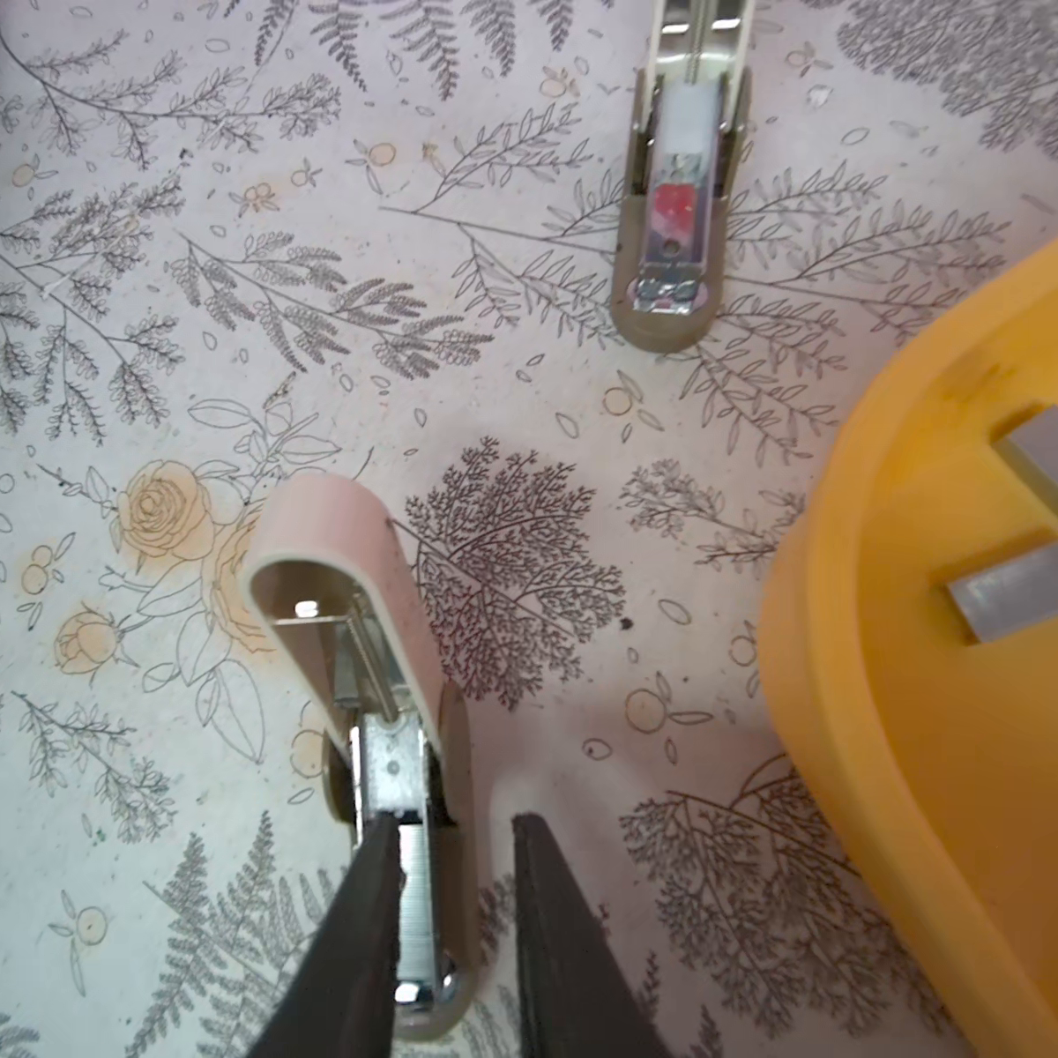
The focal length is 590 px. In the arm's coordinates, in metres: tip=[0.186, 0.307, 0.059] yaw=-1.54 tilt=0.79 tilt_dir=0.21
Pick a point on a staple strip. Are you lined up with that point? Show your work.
Staple strip: pixel (421, 902)
Spot straight below the gripper: (479, 817)
Gap right in the picture ~ -0.010 m
Gap up in the picture ~ -0.013 m
Picture right, in the arm's axes = (cos(yaw), sin(yaw)) = (cos(-1.54), sin(-1.54)) = (0.031, -1.000)
Picture up, in the arm's axes = (-sin(yaw), cos(yaw)) = (1.000, 0.031)
Move = gap right * picture right + gap up * picture up = -0.010 * (0.031, -1.000) + (-0.013) * (1.000, 0.031) = (-0.013, 0.010) m
Goal = tip + move = (0.186, 0.307) + (-0.013, 0.010) = (0.173, 0.317) m
Length of the move = sqrt((-0.013)**2 + 0.010**2) = 0.016 m
Lined up (within 0.02 m)? 0.016 < 0.02, so yes
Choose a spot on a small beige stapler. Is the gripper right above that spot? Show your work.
Small beige stapler: pixel (345, 587)
Spot straight below the gripper: (479, 817)
Gap right in the picture ~ -0.013 m
Gap up in the picture ~ 0.037 m
Picture right, in the arm's axes = (cos(yaw), sin(yaw)) = (cos(-1.54), sin(-1.54)) = (0.031, -1.000)
Picture up, in the arm's axes = (-sin(yaw), cos(yaw)) = (1.000, 0.031)
Move = gap right * picture right + gap up * picture up = -0.013 * (0.031, -1.000) + 0.037 * (1.000, 0.031) = (0.037, 0.014) m
Goal = tip + move = (0.186, 0.307) + (0.037, 0.014) = (0.223, 0.321) m
Length of the move = sqrt(0.037**2 + 0.014**2) = 0.040 m
Lined up (within 0.02 m)? 0.040 >= 0.02, so no
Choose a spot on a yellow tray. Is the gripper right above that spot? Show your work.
Yellow tray: pixel (994, 825)
Spot straight below the gripper: (479, 817)
Gap right in the picture ~ 0.103 m
Gap up in the picture ~ 0.000 m
Picture right, in the arm's axes = (cos(yaw), sin(yaw)) = (cos(-1.54), sin(-1.54)) = (0.031, -1.000)
Picture up, in the arm's axes = (-sin(yaw), cos(yaw)) = (1.000, 0.031)
Move = gap right * picture right + gap up * picture up = 0.103 * (0.031, -1.000) + 0.000 * (1.000, 0.031) = (0.003, -0.103) m
Goal = tip + move = (0.186, 0.307) + (0.003, -0.103) = (0.189, 0.204) m
Length of the move = sqrt(0.003**2 + (-0.103)**2) = 0.103 m
Lined up (within 0.02 m)? 0.103 >= 0.02, so no
